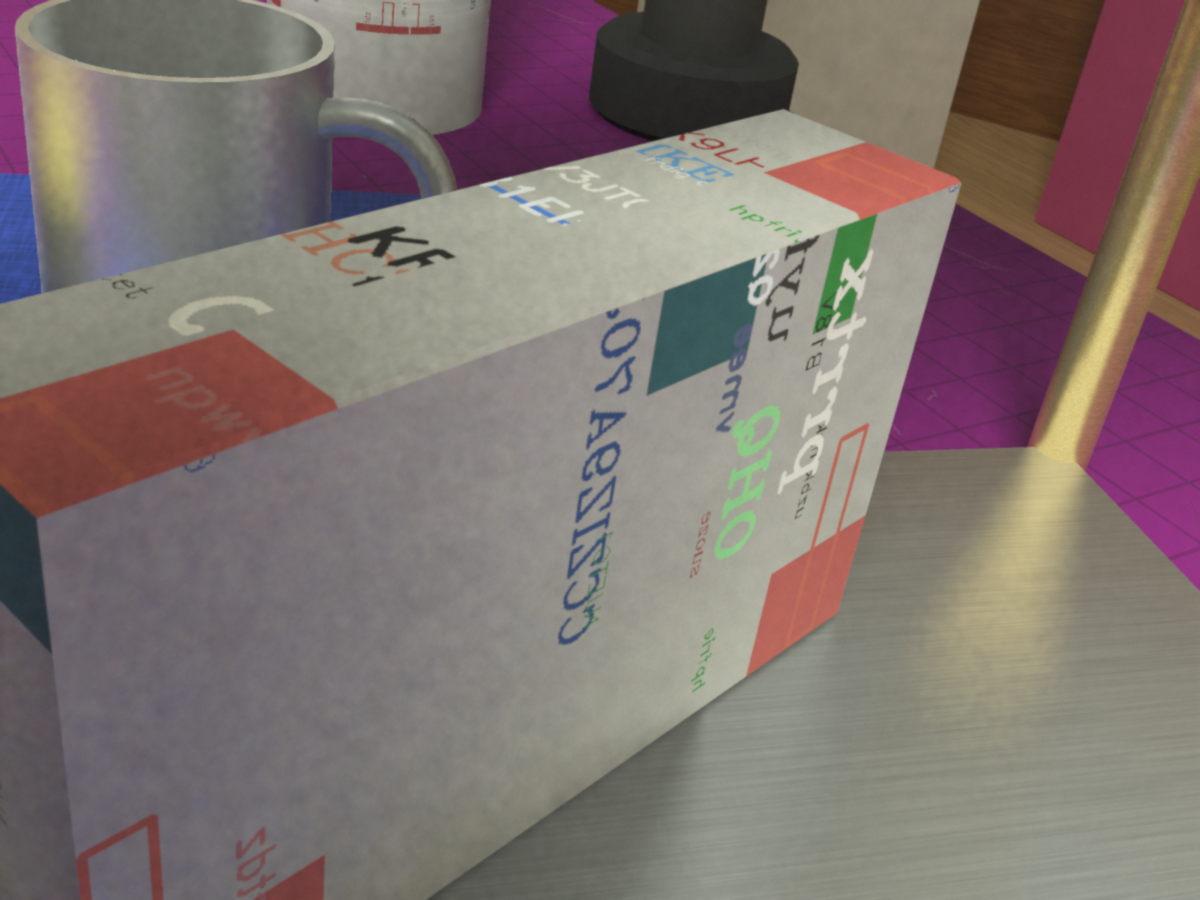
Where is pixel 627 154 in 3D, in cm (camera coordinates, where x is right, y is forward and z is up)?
(0.4, 21.6, 4.7)

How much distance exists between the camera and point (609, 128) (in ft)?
1.867

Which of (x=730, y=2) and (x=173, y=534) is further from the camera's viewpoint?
(x=730, y=2)

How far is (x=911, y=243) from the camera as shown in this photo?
0.735ft

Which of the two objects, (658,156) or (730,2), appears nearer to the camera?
(658,156)

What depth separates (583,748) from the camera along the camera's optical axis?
0.220 m

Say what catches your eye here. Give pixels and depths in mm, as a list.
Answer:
- mug (186, 138): 318 mm

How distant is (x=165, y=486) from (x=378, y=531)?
0.032 meters

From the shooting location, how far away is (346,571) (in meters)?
0.155

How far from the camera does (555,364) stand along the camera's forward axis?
0.545 ft

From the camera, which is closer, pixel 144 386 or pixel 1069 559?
pixel 144 386

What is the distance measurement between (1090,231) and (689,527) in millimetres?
2194

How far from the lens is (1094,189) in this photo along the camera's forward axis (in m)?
2.201

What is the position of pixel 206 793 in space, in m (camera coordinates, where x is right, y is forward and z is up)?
(-0.045, 0.154, -0.039)

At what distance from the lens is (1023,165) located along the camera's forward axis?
8.449 feet

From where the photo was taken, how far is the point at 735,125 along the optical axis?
9.25 inches

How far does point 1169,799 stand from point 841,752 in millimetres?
60

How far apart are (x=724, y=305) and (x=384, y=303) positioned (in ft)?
0.169
